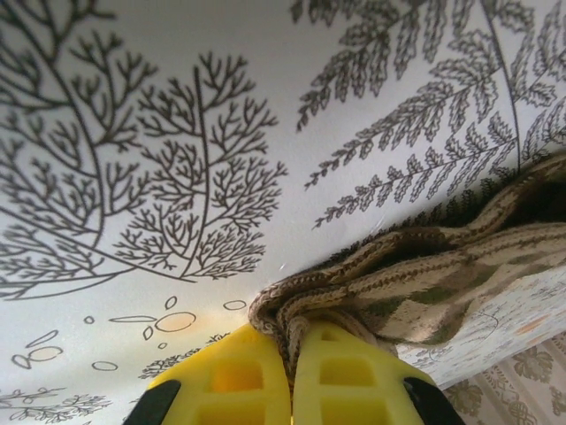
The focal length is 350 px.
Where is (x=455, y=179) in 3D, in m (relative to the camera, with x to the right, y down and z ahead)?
(0.037, -0.007, 0.075)

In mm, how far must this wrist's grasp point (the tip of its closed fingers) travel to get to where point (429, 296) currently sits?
39

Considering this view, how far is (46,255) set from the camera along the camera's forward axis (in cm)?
5.0

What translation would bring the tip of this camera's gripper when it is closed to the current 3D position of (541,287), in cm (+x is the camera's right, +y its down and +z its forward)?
(15.5, 1.1, 11.5)

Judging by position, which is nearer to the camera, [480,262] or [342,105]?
[342,105]

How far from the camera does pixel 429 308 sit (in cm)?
10.0

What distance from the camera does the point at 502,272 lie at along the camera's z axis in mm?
93

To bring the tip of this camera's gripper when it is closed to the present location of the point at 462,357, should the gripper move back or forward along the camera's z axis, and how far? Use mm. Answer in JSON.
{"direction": "forward", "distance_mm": 243}

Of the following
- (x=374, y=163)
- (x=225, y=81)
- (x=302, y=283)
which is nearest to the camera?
(x=225, y=81)

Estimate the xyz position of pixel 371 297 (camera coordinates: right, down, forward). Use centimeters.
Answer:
(2.2, 2.1, 8.8)

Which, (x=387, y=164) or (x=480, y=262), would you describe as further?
(x=480, y=262)

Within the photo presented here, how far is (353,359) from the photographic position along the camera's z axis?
7.1 centimetres

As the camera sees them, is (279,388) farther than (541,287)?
No

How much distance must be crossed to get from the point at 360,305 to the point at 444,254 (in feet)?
0.080

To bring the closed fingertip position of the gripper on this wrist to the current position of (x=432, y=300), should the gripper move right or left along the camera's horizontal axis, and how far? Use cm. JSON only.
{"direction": "right", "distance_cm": 4.0}

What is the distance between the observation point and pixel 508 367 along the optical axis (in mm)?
647

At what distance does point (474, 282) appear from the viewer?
9.3 cm

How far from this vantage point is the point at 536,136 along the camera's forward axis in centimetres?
7.4

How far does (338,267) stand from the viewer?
3.26 inches

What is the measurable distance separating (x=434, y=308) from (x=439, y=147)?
5.7cm

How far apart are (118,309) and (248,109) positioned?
0.158ft

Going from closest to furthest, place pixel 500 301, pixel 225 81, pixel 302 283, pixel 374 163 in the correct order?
pixel 225 81 < pixel 374 163 < pixel 302 283 < pixel 500 301

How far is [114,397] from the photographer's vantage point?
0.328ft

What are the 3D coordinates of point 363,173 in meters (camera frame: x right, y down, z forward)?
(0.014, -0.007, 0.062)

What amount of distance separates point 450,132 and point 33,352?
9.0 cm

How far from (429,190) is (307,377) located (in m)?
0.046
